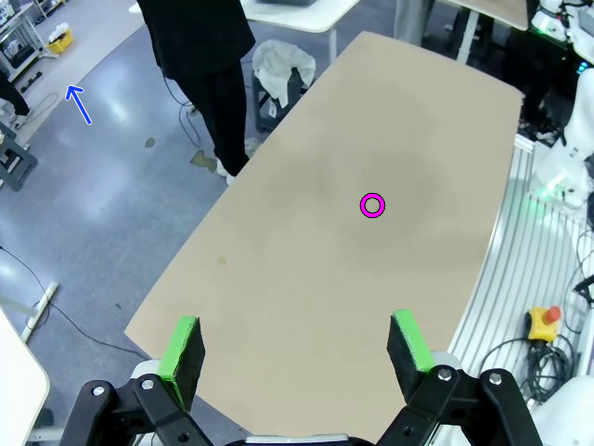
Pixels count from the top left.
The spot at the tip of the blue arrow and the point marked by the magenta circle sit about three hundred forty-five centimetres from each other.
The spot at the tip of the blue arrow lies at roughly two hundred seventy centimetres from the camera.
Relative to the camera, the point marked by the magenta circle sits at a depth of seventy-four centimetres.
